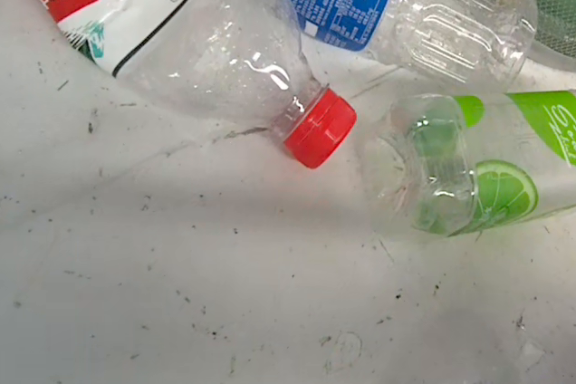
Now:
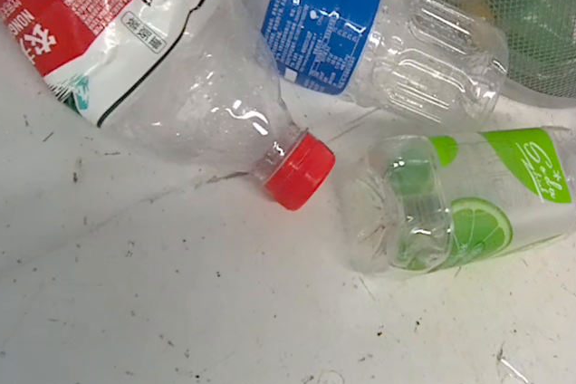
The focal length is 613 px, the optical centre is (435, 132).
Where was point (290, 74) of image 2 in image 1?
[310, 28]
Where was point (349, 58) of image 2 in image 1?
[372, 12]
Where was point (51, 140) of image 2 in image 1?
[65, 89]
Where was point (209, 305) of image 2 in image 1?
[226, 262]
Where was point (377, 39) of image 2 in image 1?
out of view
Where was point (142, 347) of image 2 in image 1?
[158, 302]
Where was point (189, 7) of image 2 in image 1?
out of view
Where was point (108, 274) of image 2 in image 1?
[124, 228]
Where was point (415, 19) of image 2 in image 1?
out of view
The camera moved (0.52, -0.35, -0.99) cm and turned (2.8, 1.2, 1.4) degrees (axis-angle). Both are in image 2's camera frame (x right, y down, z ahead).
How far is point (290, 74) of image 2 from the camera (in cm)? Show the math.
Same point in image 1: (310, 28)
Lens distortion: small, but non-square pixels can throw off triangulation
Estimated depth: about 30.1 cm
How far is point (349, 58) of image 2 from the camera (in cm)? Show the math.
Same point in image 1: (372, 12)
Lens distortion: small, but non-square pixels can throw off triangulation
Estimated depth: about 29.1 cm
